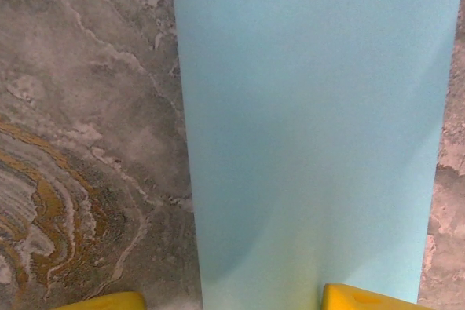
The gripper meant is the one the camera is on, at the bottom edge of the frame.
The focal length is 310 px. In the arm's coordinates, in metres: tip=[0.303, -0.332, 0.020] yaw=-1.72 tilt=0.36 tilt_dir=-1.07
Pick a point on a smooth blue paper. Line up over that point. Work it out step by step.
Smooth blue paper: at (314, 96)
Where the gripper would land: (226, 300)
Error right in the image ≈ 0.024 m
Error up in the image ≈ 0.060 m
Image right, in the arm's axes = (cos(yaw), sin(yaw)) = (cos(-1.72), sin(-1.72)) = (-0.149, -0.989)
Image up, in the arm's axes = (-sin(yaw), cos(yaw)) = (0.989, -0.149)
Move = error right · image right + error up · image up = 0.024 · (-0.149, -0.989) + 0.060 · (0.989, -0.149) = (0.056, -0.033) m
Goal = tip + move = (0.303, -0.332) + (0.056, -0.033) = (0.359, -0.365) m
Length of the move = √(0.056² + (-0.033)²) = 0.065 m
Lined up to begin with (within 0.02 m)? 0.065 ≥ 0.02, so no
